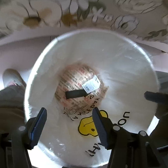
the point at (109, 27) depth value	14 centimeters
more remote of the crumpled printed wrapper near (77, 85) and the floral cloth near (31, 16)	the crumpled printed wrapper
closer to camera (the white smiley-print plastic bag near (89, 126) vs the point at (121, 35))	the point at (121, 35)
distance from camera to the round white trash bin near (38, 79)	11 centimeters
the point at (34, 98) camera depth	12 centimeters
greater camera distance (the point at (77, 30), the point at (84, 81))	the point at (84, 81)
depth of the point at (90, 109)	34 centimeters
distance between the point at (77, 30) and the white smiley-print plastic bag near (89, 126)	25 centimeters
